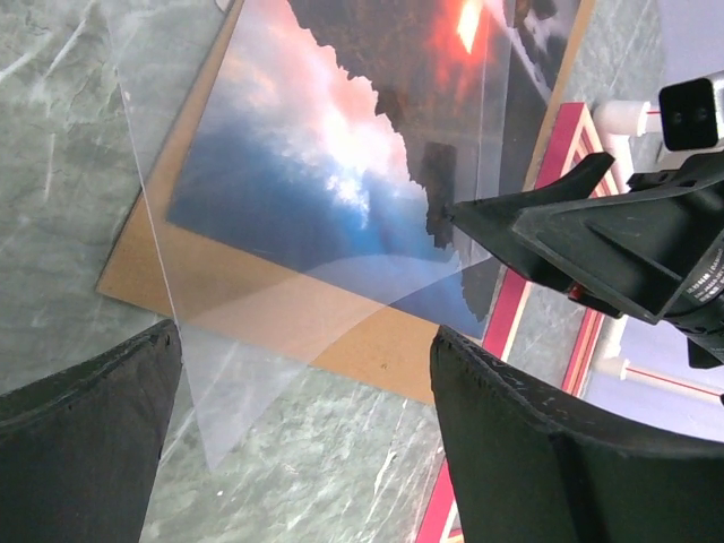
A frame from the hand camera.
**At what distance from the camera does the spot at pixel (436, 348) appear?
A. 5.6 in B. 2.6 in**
A. 5.6 in

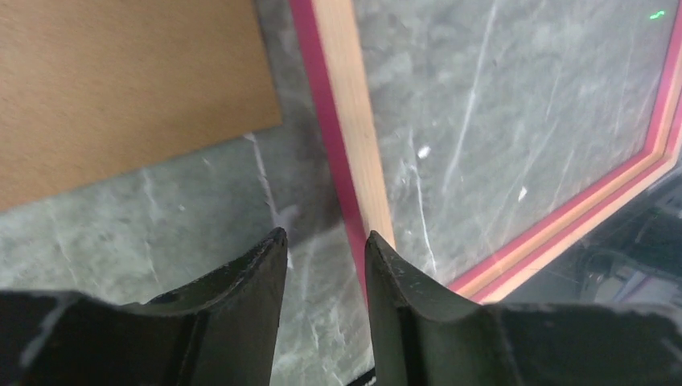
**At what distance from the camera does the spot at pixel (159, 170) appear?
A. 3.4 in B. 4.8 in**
B. 4.8 in

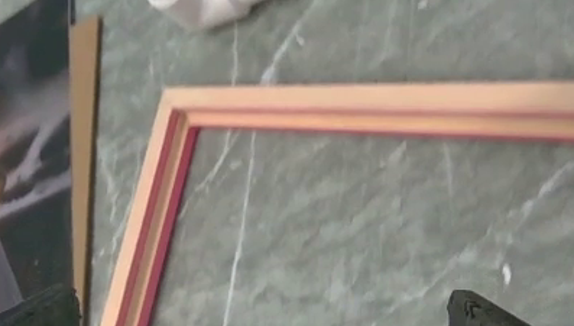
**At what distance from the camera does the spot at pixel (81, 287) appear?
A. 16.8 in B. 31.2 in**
A. 16.8 in

